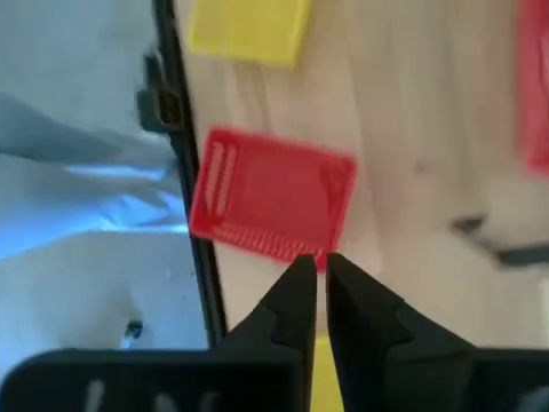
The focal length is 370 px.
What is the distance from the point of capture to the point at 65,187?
0.810 m

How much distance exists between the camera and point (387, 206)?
1.218ft

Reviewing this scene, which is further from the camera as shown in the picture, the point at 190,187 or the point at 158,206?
the point at 158,206

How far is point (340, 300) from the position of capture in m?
0.087

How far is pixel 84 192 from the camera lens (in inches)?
33.75

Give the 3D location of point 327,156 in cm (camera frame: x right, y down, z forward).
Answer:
(5.6, -5.2, 38.7)

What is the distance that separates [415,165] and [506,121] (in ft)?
0.286

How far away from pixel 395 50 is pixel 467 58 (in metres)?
0.066

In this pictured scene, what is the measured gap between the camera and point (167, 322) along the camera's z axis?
139.5 cm

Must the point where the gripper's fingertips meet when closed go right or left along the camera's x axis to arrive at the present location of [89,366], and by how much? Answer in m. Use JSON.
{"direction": "left", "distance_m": 0.032}

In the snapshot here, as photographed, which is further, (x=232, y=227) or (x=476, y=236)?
(x=232, y=227)

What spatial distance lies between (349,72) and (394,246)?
18.2 centimetres

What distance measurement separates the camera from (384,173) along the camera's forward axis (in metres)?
0.370

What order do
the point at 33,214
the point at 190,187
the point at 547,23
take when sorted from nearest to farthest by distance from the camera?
the point at 547,23
the point at 190,187
the point at 33,214

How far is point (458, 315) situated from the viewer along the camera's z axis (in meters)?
0.357

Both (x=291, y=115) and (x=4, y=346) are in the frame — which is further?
(x=4, y=346)

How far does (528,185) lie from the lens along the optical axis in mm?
327

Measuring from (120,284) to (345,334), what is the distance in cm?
152.5

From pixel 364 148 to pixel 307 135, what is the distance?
6.2 centimetres

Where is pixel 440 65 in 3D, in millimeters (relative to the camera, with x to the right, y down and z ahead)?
(158, -133, 344)

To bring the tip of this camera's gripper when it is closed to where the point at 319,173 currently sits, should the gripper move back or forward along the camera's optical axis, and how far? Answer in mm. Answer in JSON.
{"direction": "forward", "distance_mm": 284}

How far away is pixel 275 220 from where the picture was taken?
41.4 centimetres

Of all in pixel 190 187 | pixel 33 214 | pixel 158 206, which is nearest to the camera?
pixel 190 187

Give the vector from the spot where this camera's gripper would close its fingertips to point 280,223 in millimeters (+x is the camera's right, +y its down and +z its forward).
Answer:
(-7, 1, 303)

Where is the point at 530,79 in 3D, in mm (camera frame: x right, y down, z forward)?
(229, -113, 320)

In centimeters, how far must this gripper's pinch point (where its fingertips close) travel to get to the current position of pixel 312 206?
29.2

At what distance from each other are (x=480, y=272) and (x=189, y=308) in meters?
1.172
